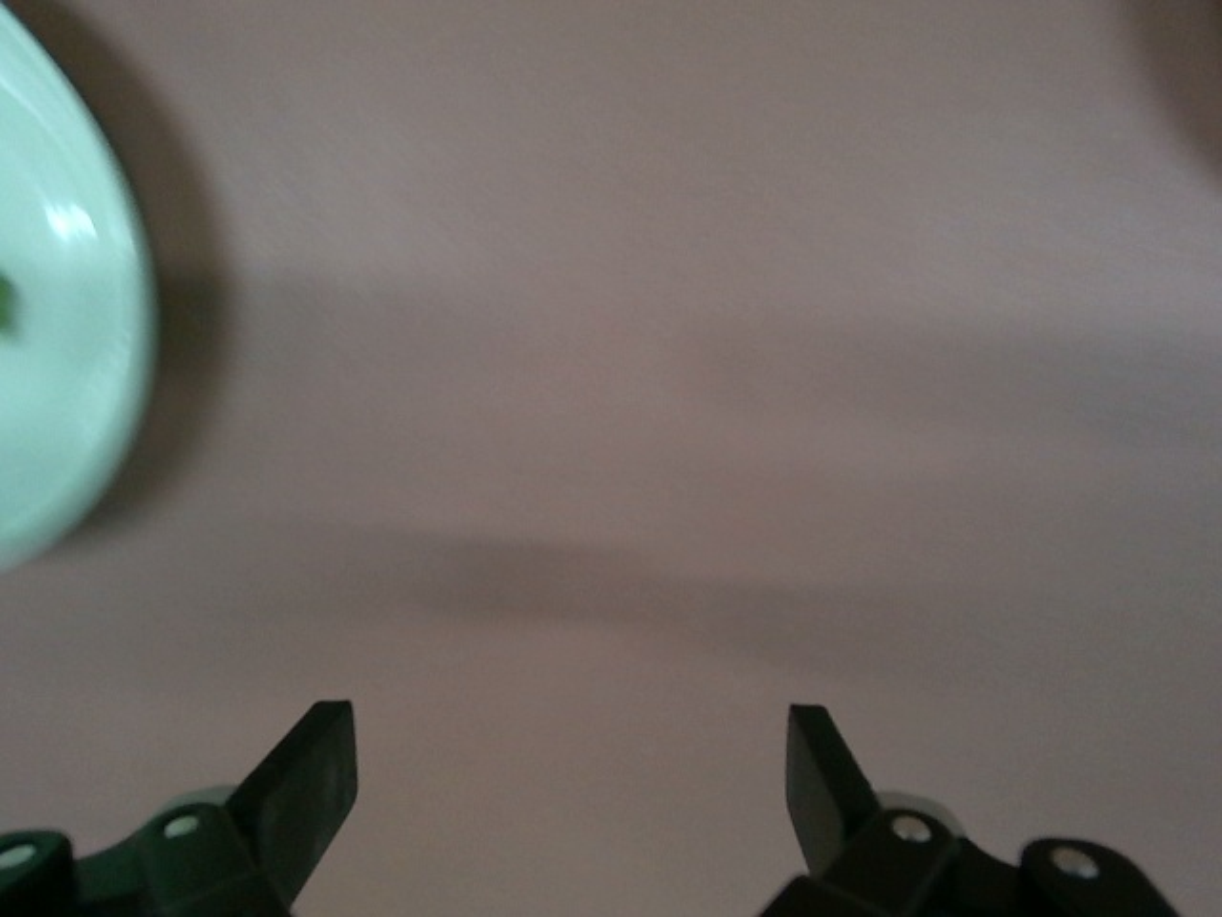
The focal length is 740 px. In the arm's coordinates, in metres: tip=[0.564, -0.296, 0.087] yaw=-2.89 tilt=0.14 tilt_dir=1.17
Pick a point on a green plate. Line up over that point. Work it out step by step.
Green plate: pixel (73, 253)
Where the gripper would land: (609, 593)
Error right in the image ≈ -0.173 m
Error up in the image ≈ 0.118 m
Image right, in the arm's axes = (cos(yaw), sin(yaw)) = (cos(-2.89), sin(-2.89)) = (-0.969, -0.249)
Image up, in the arm's axes = (-sin(yaw), cos(yaw)) = (0.249, -0.969)
Move = error right × image right + error up × image up = -0.173 × (-0.969, -0.249) + 0.118 × (0.249, -0.969) = (0.197, -0.071) m
New position = tip + move = (0.564, -0.296) + (0.197, -0.071) = (0.761, -0.367) m
Distance to move = √(0.197² + (-0.071)²) = 0.209 m
Lined up before moving (within 0.02 m)? 0.209 ≥ 0.02, so no
